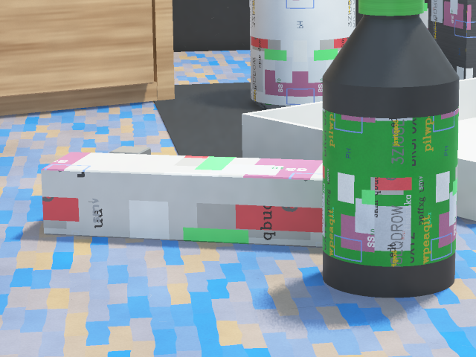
the surface at (461, 314) depth estimate:
59 centimetres.
estimated depth of the box at (184, 198):
71 centimetres.
far object the surface at (79, 323) vs the surface at (268, 259):
The surface at (268, 259).
far object the surface at (331, 213) vs the surface at (154, 55):
The surface at (154, 55).
